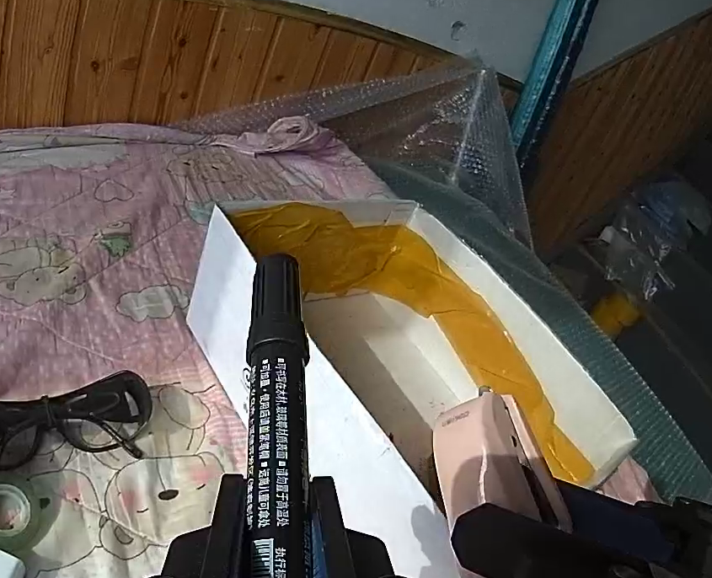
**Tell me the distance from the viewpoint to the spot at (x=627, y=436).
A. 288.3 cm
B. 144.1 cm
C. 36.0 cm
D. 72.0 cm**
C

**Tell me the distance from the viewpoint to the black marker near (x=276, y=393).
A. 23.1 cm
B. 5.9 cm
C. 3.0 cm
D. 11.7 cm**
D

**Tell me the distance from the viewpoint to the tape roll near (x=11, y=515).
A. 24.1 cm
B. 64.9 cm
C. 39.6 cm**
A

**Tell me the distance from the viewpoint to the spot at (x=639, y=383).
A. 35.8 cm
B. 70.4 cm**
B

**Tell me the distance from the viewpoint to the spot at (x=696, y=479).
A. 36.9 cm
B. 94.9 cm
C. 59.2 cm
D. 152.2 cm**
C

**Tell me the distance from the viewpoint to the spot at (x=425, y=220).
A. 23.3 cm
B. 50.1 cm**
B

